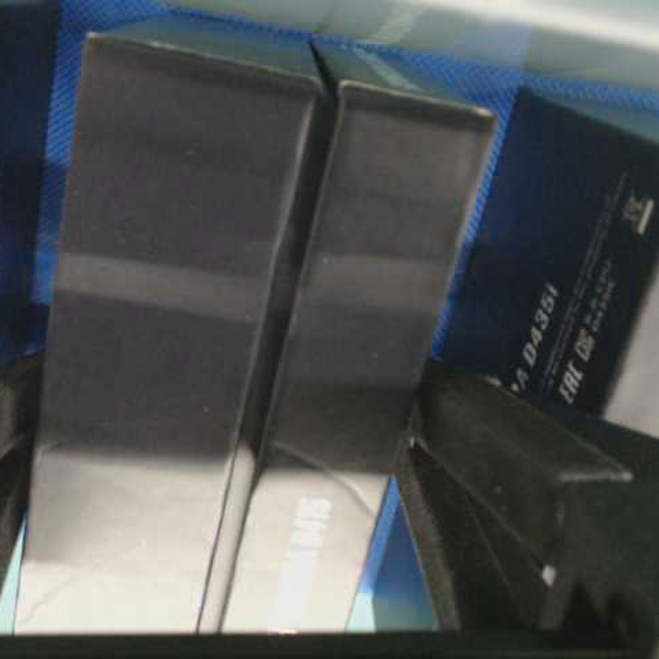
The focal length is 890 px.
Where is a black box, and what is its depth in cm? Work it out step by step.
Position in the image: (197, 170)
Endpoints: (51, 318), (277, 347)
Size in pixels = sqrt((277 - 51)**2 + (347 - 318)**2) = 228 px
Actual size ~ 3.2 cm
Depth = focal length * actual size / size in pixels = 890 * 3.2 / 228 = 12.5 cm
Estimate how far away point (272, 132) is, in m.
0.11
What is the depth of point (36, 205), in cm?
21.1
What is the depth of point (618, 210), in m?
0.13
